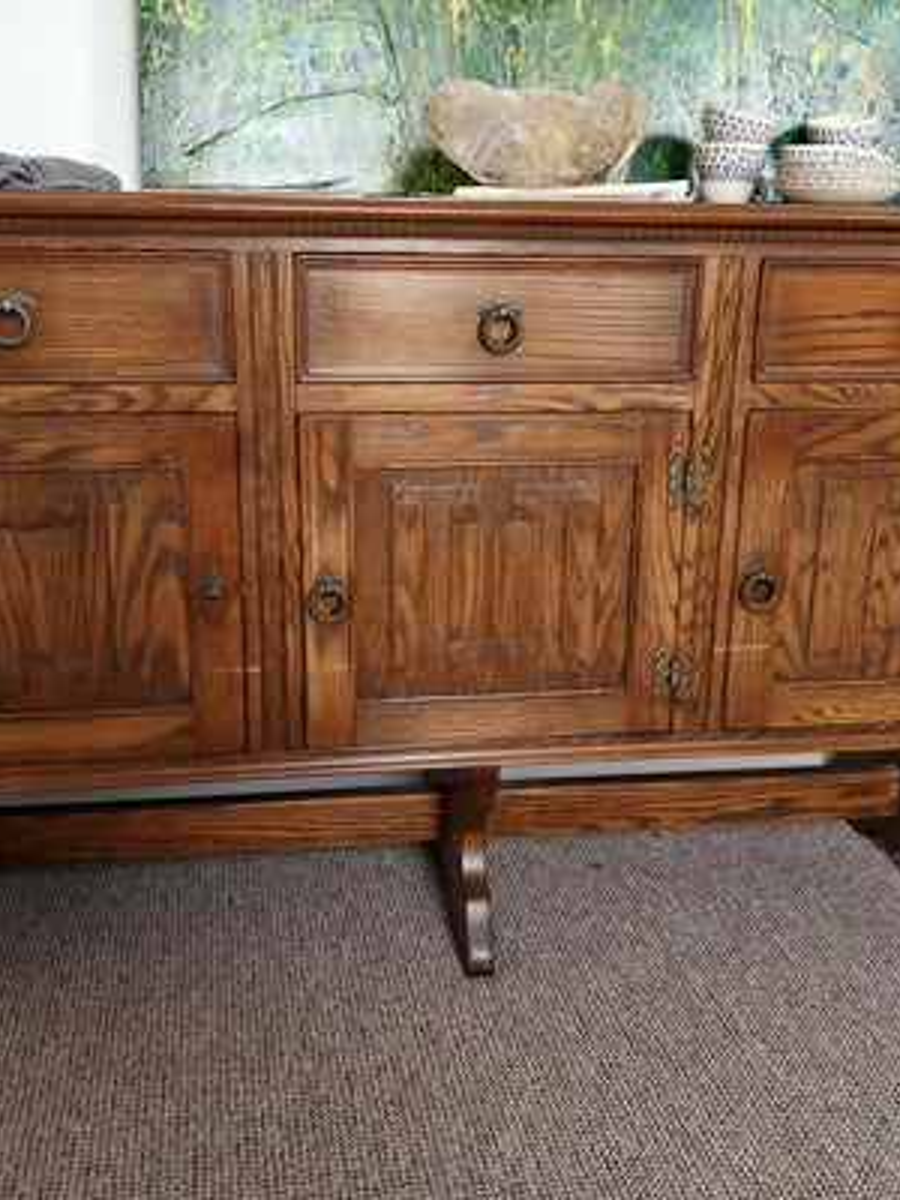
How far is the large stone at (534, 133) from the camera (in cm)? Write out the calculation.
Edges: (424, 129), (644, 133)
Actual size ≈ 27.9 cm
Size in the image = sqrt((644 - 424)^2 + (133 - 129)^2) = 220 px
Focal length ≈ 1220 px
Depth = focal length * actual size / size in the image = 1220 * 27.9 / 220 = 154.7 cm
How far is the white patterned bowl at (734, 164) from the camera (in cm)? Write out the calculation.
Edges: (693, 160), (766, 162)
Actual size ≈ 9.4 cm
Size in the image = sqrt((766 - 693)^2 + (162 - 160)^2) = 73 px
Depth = focal length * actual size / size in the image = 1220 * 9.4 / 73 = 157.1 cm
